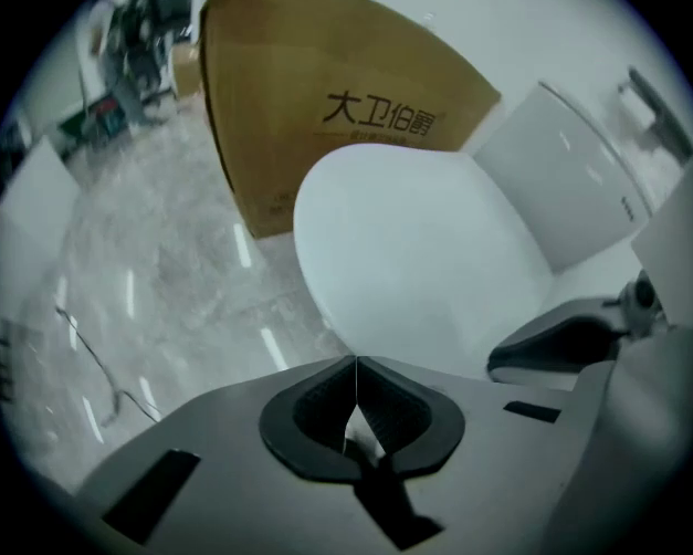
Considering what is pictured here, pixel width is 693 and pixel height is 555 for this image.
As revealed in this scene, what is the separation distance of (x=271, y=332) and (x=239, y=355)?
0.12m

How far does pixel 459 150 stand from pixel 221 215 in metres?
0.98

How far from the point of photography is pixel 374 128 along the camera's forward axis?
0.34m

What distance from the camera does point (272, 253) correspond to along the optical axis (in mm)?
543

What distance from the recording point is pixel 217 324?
16.72 inches

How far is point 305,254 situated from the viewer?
0.13 m

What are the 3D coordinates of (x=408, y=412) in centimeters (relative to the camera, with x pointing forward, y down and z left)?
(6.1, 6.2, -2.8)

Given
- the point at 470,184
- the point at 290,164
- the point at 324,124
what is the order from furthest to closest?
the point at 290,164 → the point at 324,124 → the point at 470,184

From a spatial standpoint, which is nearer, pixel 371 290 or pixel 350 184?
pixel 371 290

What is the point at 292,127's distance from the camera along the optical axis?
271mm

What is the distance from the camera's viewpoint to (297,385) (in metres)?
0.07

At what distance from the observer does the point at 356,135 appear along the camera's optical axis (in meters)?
0.34

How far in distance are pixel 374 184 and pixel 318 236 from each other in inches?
3.37

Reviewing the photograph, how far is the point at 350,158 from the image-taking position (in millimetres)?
166

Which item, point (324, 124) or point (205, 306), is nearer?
point (324, 124)

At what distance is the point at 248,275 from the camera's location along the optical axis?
1.634 ft

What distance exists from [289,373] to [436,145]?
71.1 centimetres

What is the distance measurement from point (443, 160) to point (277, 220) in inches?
18.93

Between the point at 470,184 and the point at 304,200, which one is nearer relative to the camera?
the point at 304,200

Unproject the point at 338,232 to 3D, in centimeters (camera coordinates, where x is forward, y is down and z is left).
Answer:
(14.4, -4.0, 0.7)

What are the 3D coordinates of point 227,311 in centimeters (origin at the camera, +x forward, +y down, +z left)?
(44.5, 10.3, 36.4)

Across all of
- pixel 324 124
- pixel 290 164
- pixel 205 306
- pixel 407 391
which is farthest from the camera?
pixel 205 306

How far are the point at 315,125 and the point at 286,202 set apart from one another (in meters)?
0.23
